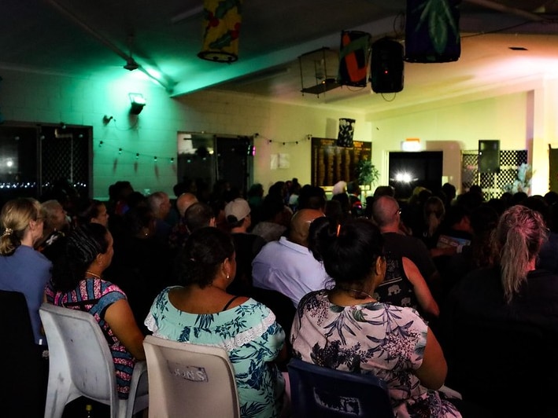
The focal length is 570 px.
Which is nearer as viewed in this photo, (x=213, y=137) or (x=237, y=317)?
(x=237, y=317)

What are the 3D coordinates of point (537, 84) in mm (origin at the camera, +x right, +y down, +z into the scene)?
(5254, -2532, 11549)

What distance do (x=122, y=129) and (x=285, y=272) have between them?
20.8ft

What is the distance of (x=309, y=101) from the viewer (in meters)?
11.7

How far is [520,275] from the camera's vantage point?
2376 millimetres

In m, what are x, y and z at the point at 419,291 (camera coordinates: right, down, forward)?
(0.70, 0.42, 2.85)

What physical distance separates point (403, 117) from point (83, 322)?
485 inches

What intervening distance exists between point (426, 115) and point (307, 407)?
12458 mm

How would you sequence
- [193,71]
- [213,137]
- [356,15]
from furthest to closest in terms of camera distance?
[213,137] → [193,71] → [356,15]

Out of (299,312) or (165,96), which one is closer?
(299,312)

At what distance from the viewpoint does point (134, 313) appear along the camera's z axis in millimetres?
3025

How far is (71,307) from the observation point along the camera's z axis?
243cm

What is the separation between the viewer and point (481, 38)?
7239mm

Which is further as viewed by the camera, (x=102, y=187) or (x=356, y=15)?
(x=102, y=187)

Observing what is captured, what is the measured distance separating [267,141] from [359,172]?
2.93 meters

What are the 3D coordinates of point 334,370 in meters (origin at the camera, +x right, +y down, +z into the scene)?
(0.16, 0.47, 1.66)

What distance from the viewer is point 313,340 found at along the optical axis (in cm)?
186

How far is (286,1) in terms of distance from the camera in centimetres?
568

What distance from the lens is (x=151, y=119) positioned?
362 inches

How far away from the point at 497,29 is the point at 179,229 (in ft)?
13.4

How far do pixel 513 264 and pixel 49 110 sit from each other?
23.7 feet

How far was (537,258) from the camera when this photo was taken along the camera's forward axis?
8.62ft

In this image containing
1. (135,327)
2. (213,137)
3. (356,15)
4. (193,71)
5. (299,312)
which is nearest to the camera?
(299,312)
